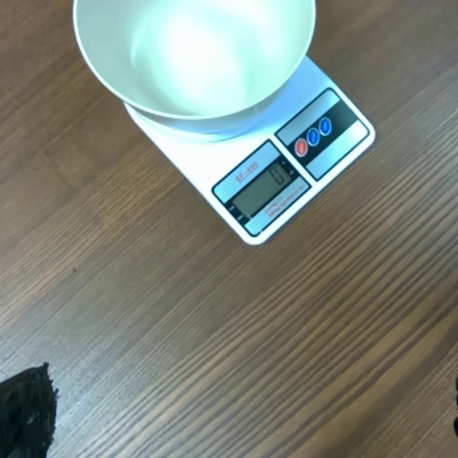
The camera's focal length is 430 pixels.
the white scale @ 258,172 left/right from fingers: Left 0.5cm
depth at the white scale @ 258,172: 36.6cm
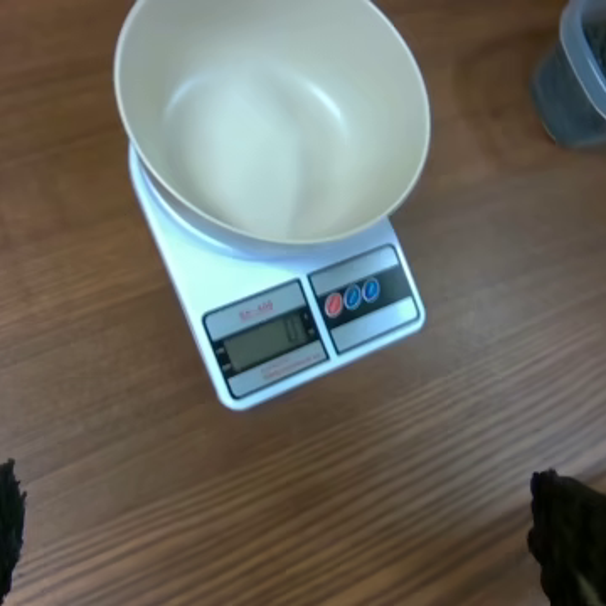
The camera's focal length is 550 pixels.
the white scale @ 292,313 left/right from fingers: Right 0.3cm
depth at the white scale @ 292,313: 34.4cm
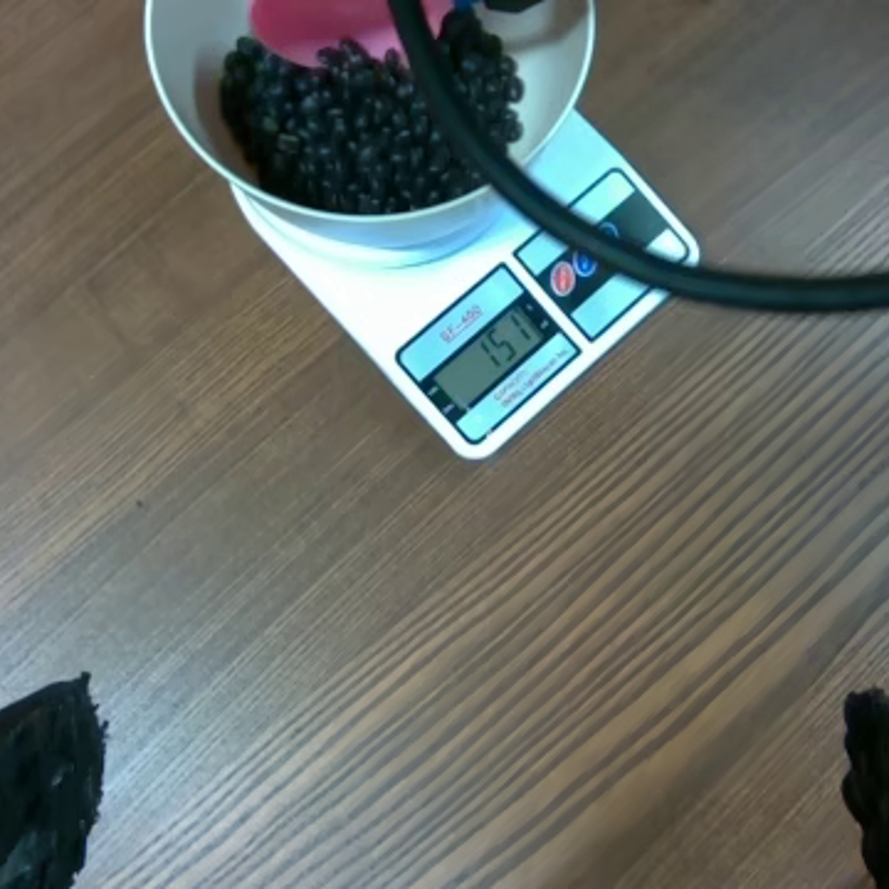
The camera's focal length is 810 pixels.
the white bowl @ 556,65 left/right from fingers: Right 2.6cm
depth at the white bowl @ 556,65: 32.9cm
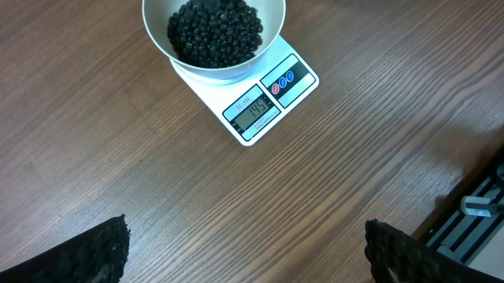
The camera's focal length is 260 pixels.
the white bowl @ 272,14 left/right from fingers: Right 2.5cm
depth at the white scale @ 253,102: 36.4cm
